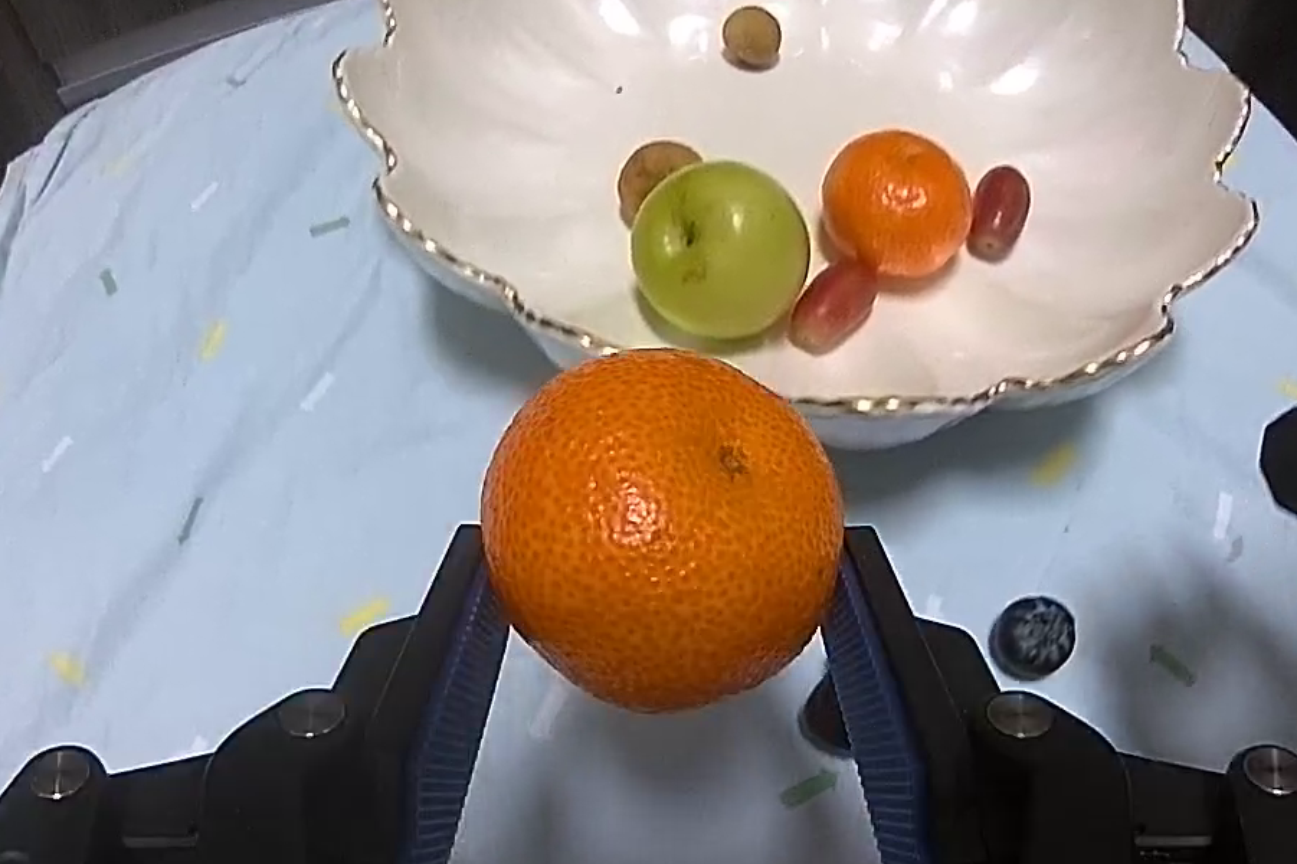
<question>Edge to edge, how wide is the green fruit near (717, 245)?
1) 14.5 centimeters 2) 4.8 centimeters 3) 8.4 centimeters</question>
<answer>2</answer>
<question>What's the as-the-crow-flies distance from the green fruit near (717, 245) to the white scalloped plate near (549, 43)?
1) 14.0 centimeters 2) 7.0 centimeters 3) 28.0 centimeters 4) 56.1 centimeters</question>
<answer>1</answer>
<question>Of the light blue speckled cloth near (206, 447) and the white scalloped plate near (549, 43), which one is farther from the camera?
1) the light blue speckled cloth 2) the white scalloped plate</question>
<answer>2</answer>
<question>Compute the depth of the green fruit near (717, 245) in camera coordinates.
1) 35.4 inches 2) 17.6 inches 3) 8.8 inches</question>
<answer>3</answer>
